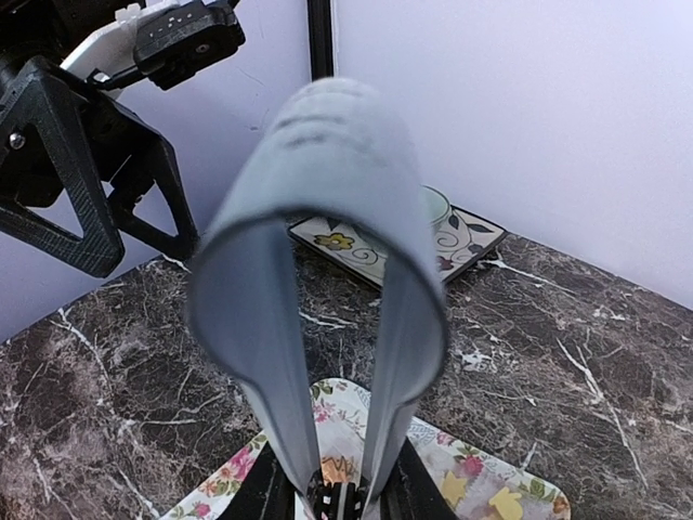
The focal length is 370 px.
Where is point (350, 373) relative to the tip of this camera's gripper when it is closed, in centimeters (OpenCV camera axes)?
(1.1, 4.2, 20.9)

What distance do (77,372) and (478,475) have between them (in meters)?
0.366

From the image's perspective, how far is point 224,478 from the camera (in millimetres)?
213

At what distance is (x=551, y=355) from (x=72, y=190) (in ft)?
1.213

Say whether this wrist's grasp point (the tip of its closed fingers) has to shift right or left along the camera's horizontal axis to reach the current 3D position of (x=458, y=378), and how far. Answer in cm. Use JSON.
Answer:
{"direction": "right", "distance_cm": 10.2}

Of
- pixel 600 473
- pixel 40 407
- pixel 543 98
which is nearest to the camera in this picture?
pixel 600 473

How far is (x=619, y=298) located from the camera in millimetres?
353

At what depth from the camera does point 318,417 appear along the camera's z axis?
26.3 centimetres

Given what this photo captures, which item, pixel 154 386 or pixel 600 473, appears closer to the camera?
pixel 600 473

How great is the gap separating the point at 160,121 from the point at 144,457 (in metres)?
0.419

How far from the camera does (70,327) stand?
1.148ft

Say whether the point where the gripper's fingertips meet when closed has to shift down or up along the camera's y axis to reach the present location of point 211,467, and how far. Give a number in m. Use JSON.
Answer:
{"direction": "down", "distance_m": 0.097}

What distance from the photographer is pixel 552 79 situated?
1.235ft

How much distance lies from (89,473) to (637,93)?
66.4 centimetres

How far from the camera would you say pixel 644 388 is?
0.818 feet

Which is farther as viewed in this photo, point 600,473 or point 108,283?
point 108,283

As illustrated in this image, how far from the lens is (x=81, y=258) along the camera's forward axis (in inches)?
4.53

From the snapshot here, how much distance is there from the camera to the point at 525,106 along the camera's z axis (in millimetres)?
420

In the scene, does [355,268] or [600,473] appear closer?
[600,473]

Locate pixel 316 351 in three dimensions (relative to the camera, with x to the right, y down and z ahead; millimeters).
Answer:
(-18, 81, 325)

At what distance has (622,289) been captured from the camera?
366 millimetres

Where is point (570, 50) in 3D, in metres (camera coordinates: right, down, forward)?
(0.286, -0.258, 0.342)

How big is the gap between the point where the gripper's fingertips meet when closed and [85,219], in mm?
115

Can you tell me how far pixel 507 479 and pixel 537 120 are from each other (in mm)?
423

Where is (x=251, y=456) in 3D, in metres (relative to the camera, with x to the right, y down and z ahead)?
(-0.059, 0.135, 0.229)

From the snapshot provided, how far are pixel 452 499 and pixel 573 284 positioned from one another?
0.303m

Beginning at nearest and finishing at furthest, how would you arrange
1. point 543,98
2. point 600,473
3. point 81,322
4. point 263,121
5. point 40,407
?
point 600,473 → point 40,407 → point 81,322 → point 543,98 → point 263,121
